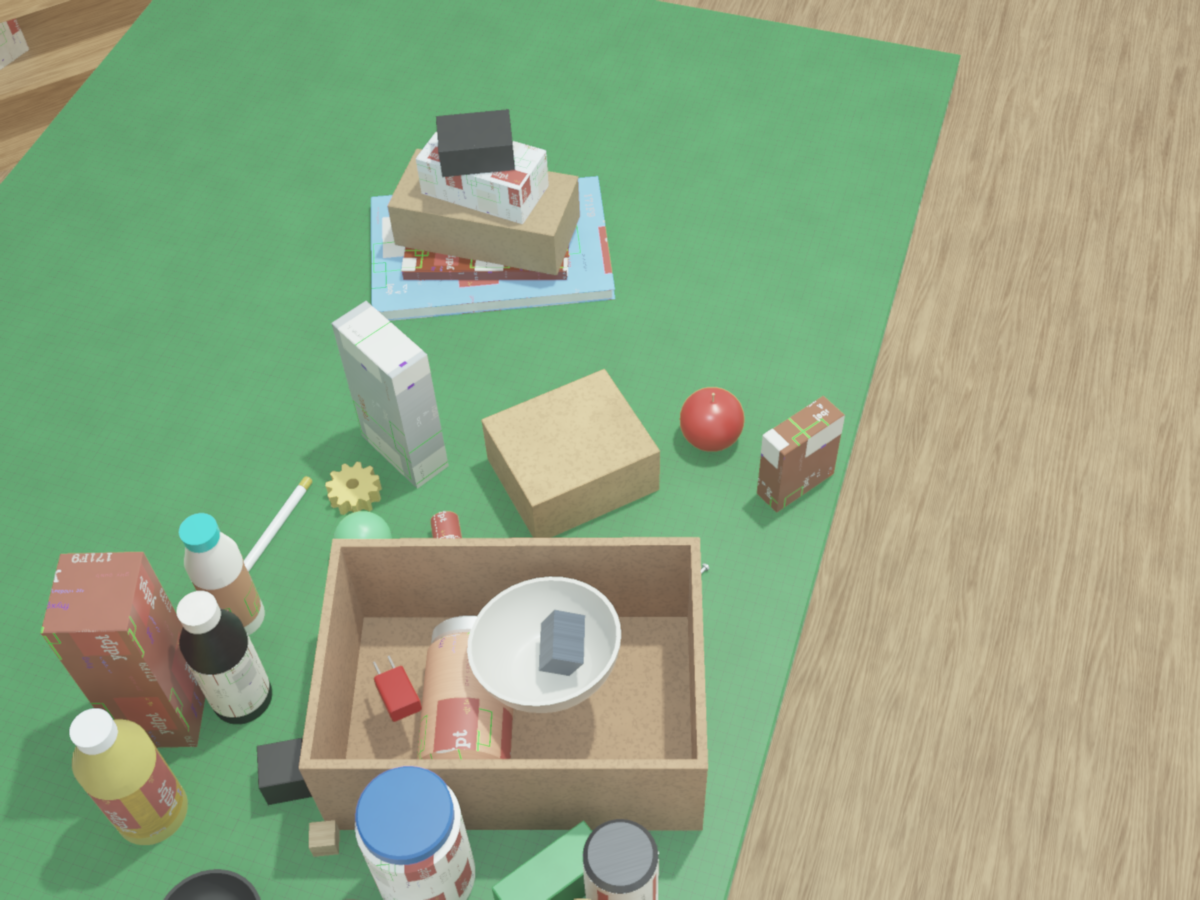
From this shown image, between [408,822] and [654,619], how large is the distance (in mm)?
324

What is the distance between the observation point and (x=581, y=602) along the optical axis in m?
1.15

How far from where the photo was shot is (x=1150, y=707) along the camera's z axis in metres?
1.91

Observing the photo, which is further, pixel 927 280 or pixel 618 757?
pixel 927 280

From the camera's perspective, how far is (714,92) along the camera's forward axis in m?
1.65

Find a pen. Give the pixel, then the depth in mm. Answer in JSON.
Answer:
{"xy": [277, 523], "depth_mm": 1296}

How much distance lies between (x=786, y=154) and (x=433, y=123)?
0.41 meters

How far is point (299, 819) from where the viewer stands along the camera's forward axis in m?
1.14

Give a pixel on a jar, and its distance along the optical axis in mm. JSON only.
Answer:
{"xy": [414, 837], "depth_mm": 984}

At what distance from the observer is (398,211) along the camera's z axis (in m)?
1.43

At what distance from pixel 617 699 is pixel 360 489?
0.32m

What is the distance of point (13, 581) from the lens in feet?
4.19

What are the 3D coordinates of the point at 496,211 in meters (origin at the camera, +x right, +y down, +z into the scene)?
(-0.104, -0.239, 1.408)

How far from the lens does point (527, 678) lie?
3.715ft

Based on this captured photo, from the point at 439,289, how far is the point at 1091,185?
1516 mm

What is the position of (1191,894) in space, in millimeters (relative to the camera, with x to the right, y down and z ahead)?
(740, 556, 1758)

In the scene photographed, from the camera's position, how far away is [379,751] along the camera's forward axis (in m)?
1.17

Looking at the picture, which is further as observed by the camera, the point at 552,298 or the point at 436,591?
the point at 552,298

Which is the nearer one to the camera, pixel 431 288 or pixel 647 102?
pixel 431 288
